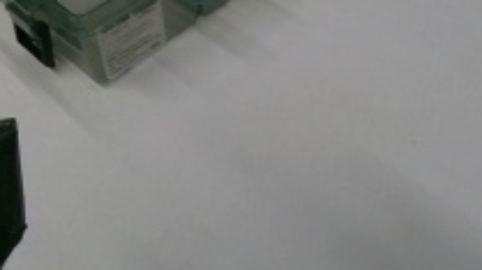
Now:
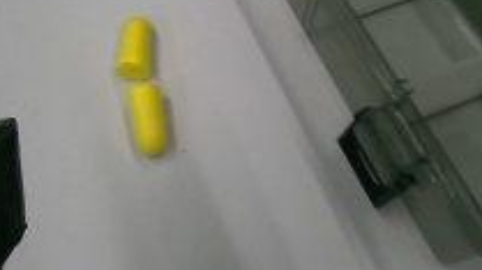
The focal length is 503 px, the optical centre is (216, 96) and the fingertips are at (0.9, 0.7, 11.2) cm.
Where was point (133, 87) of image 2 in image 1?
out of view
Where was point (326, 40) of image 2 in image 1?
out of view
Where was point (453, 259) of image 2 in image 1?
[105, 77]
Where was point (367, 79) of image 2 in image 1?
out of view
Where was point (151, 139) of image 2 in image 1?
out of view
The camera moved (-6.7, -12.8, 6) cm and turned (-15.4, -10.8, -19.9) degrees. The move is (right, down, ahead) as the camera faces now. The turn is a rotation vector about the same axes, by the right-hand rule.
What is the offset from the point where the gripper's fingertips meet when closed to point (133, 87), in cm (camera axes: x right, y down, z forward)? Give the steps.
Same point in image 1: out of view, so can't triangulate
Depth: about 17.9 cm
Right of the camera = (x - centre x) * depth / focal length = (133 - 216) * 17.9 / 503 = -3.0 cm
Down from the camera = (y - centre y) * depth / focal length = (87 - 96) * 17.9 / 503 = -0.3 cm
Offset = (right, down, depth) - fingertips = (-3.0, -0.3, 17.9) - (0.9, 0.7, 11.2) = (-3.9, -1.0, 6.7) cm
Between the fingers? no
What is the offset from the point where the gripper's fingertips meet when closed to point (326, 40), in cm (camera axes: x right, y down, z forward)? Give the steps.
Same point in image 1: out of view, so can't triangulate
Depth: about 18.1 cm
Right of the camera = (x - centre x) * depth / focal length = (326 - 216) * 18.1 / 503 = 4.0 cm
Down from the camera = (y - centre y) * depth / focal length = (40 - 96) * 18.1 / 503 = -2.0 cm
Offset = (right, down, depth) - fingertips = (4.0, -2.0, 18.1) - (0.9, 0.7, 11.2) = (3.1, -2.7, 6.9) cm
Between the fingers? no
